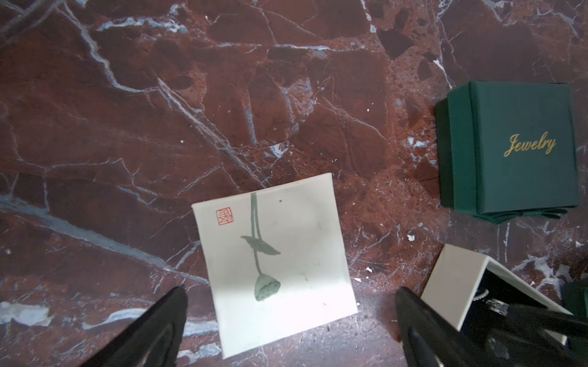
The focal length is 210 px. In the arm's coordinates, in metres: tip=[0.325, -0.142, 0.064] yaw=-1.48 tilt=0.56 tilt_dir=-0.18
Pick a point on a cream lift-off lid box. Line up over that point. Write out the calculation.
Cream lift-off lid box: pixel (272, 239)
Where the gripper would land: (284, 273)
Gap right in the image ≈ -0.007 m
Gap up in the image ≈ 0.021 m
Image right, in the arm's axes = (cos(yaw), sin(yaw)) = (cos(-1.48), sin(-1.48)) = (0.091, -0.996)
Image up, in the arm's axes = (-sin(yaw), cos(yaw)) = (0.996, 0.091)
Move = gap right × image right + gap up × image up = -0.007 × (0.091, -0.996) + 0.021 × (0.996, 0.091) = (0.020, 0.009) m
Goal = tip + move = (0.325, -0.142) + (0.020, 0.009) = (0.345, -0.133) m
Length of the move = √(0.020² + 0.009²) = 0.022 m
Lined up to begin with (within 0.02 m)? 0.022 ≥ 0.02, so no
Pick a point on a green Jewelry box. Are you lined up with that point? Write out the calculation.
Green Jewelry box: pixel (505, 125)
Where the gripper would land: (284, 273)
Gap right in the image ≈ 0.148 m
Gap up in the image ≈ 0.089 m
Image right, in the arm's axes = (cos(yaw), sin(yaw)) = (cos(-1.48), sin(-1.48)) = (0.091, -0.996)
Image up, in the arm's axes = (-sin(yaw), cos(yaw)) = (0.996, 0.091)
Move = gap right × image right + gap up × image up = 0.148 × (0.091, -0.996) + 0.089 × (0.996, 0.091) = (0.102, -0.139) m
Goal = tip + move = (0.325, -0.142) + (0.102, -0.139) = (0.427, -0.281) m
Length of the move = √(0.102² + (-0.139)²) = 0.172 m
Lined up (within 0.02 m)? 0.172 ≥ 0.02, so no
